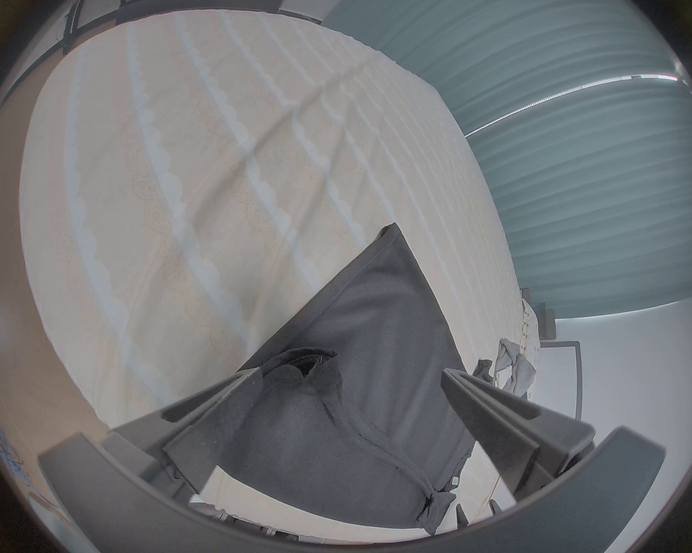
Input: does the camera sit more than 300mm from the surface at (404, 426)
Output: No.
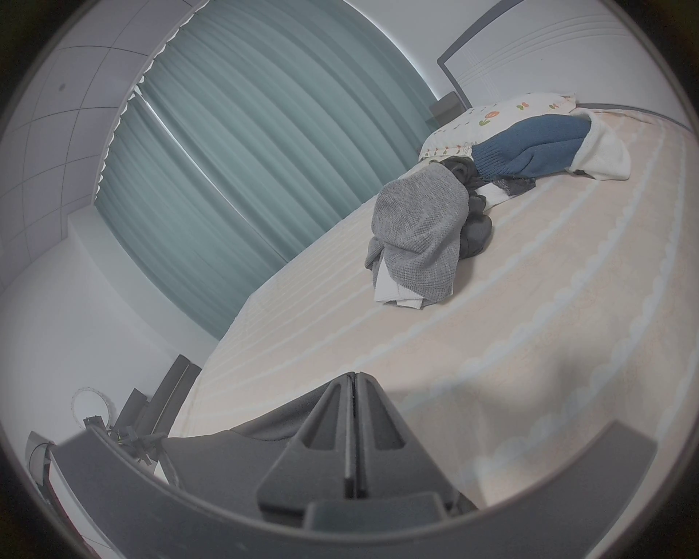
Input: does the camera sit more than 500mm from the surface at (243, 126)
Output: Yes.
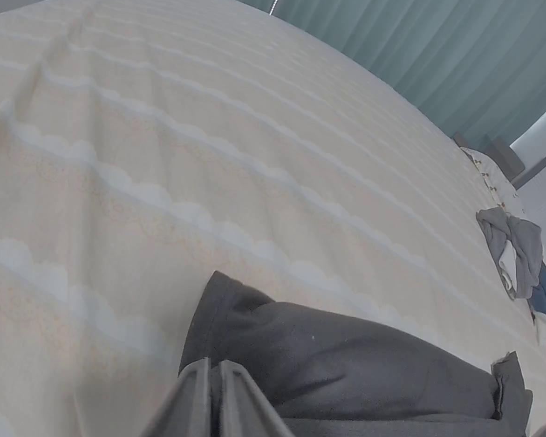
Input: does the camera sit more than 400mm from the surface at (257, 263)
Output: No.
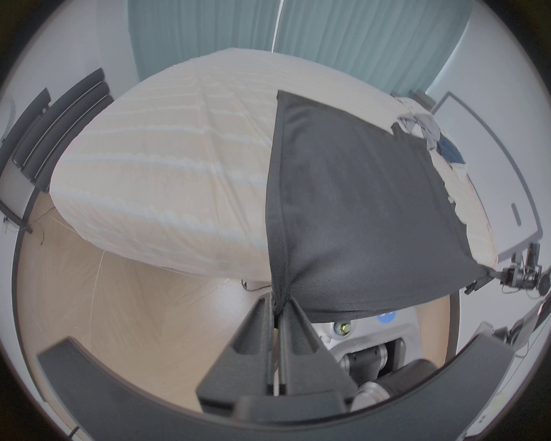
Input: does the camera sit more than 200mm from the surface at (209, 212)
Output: No.
